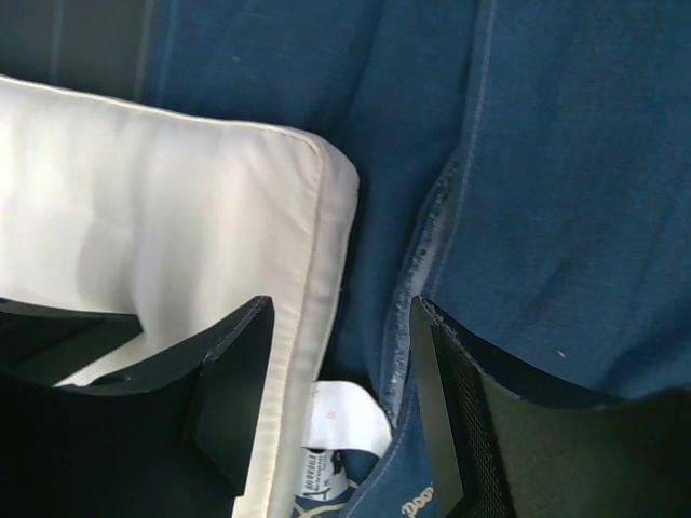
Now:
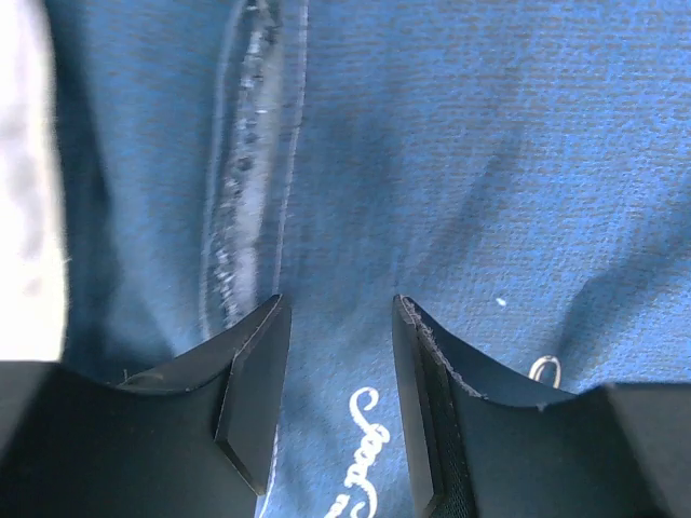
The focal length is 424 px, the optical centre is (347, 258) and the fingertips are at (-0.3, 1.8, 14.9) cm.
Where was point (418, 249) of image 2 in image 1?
[510, 312]
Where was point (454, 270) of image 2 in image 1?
[531, 327]
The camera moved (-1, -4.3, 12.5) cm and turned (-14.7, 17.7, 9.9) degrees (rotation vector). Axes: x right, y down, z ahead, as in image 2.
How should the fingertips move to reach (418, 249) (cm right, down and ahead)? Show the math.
In image 1: (510, 312)
Lens distortion: small
With the camera's turn undone = (510, 312) rotated by (14.7, -17.7, -9.9) degrees = (369, 186)
Parallax in y = 186 - 249 = -63 px
Pixels from centre = 186 - 258 = -72 px
Depth = (focal length * move down - pixels from centre * move ahead) / parallax = (424 * (-4.3) - (-72) * 12.5) / (-63) = (-1823.2 - (-900)) / (-63) = -923.2 / (-63) = 14.7 cm
Right of the camera = (x - centre x) * depth / focal length = (418 - 347) * 14.7 / 424 = 2.5 cm
Down from the camera = (y - centre y) * depth / focal length = (249 - 258) * 14.7 / 424 = -0.3 cm
From the fingertips = (right, down, depth) - fingertips = (2.5, -0.3, 14.7) - (-0.3, 1.8, 14.9) = (2.8, -2.1, -0.2) cm
Is that point where the fingertips would close? maybe
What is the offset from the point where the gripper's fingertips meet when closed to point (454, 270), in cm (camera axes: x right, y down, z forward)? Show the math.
In image 1: (531, 327)
Lens distortion: small
With the camera's turn undone = (531, 327) rotated by (14.7, -17.7, -9.9) degrees = (389, 197)
Parallax in y = 197 - 270 = -73 px
Pixels from centre = 197 - 258 = -61 px
Depth = (focal length * move down - pixels from centre * move ahead) / parallax = (424 * (-4.3) - (-61) * 12.5) / (-73) = (-1823.2 - (-762.5)) / (-73) = -1060.7 / (-73) = 14.5 cm
Right of the camera = (x - centre x) * depth / focal length = (454 - 347) * 14.5 / 424 = 3.7 cm
Down from the camera = (y - centre y) * depth / focal length = (270 - 258) * 14.5 / 424 = 0.4 cm
From the fingertips = (right, down, depth) - fingertips = (3.7, 0.4, 14.5) - (-0.3, 1.8, 14.9) = (4.0, -1.4, -0.4) cm
Is that point where the fingertips would close? maybe
